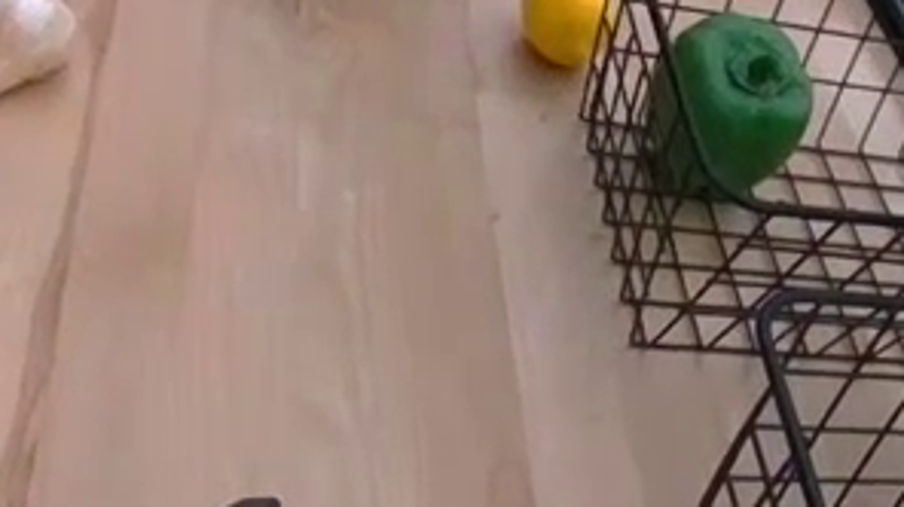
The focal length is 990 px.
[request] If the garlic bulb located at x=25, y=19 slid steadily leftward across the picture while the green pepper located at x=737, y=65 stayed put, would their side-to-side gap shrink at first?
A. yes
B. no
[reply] B. no
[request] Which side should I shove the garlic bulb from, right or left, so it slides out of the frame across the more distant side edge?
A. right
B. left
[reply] B. left
